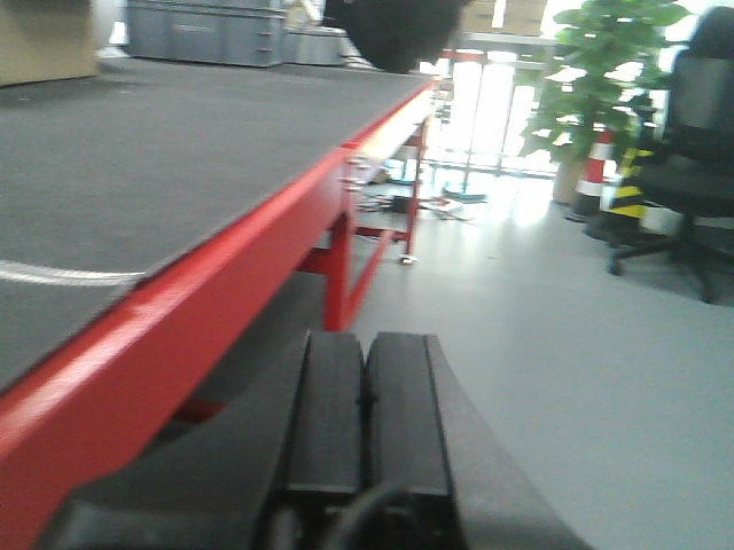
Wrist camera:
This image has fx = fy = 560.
[request] I'd like the distance from the camera to the point at <526, 356>.
(1) 186 cm
(2) 375 cm
(3) 46 cm
(4) 93 cm
[reply] (1) 186 cm
[request] Quick check: how far is the point at <491, 284> from the point at <482, 342>?
(1) 88 cm
(2) 50 cm
(3) 155 cm
[reply] (2) 50 cm
[request] Find the distance between the point at <341, 249> and the point at <526, 356>.
(1) 197 cm
(2) 104 cm
[reply] (2) 104 cm
[request] Check: the point at <400, 258> nearer than 400 cm to camera?
(1) No
(2) Yes
[reply] (2) Yes
[request] What is the depth value of the point at <341, 249>?
(1) 157 cm
(2) 109 cm
[reply] (2) 109 cm
